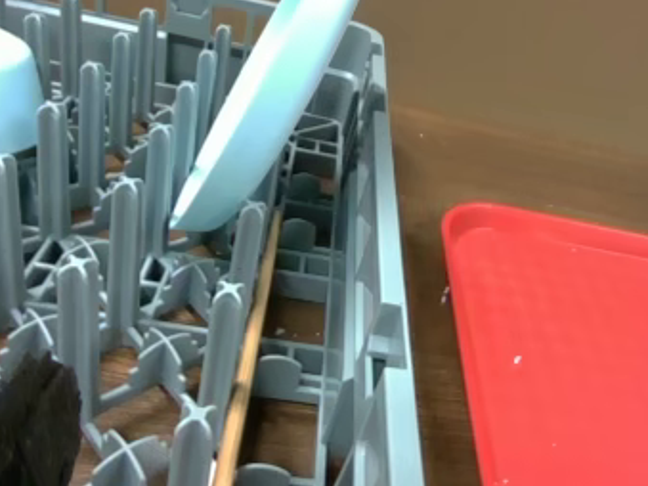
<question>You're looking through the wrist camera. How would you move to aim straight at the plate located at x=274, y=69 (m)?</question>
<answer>Shift it 0.041 m to the left and 0.004 m up.</answer>
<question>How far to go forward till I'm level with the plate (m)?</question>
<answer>0.156 m from the fingertips.</answer>
